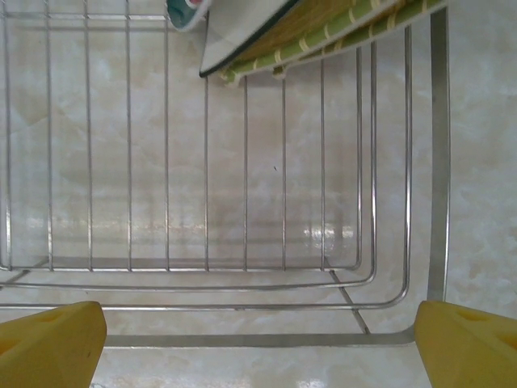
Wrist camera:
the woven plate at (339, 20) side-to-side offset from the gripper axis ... right by 0.04 m
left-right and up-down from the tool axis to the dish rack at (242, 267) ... left by 0.01 m, down by 0.10 m
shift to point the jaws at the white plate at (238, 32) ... left by 0.01 m, up by 0.08 m
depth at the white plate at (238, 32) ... 0.19 m
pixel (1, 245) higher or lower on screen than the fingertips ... higher
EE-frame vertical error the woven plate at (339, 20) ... up by 0.08 m
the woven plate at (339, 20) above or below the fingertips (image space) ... above
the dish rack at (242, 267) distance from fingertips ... 0.18 m
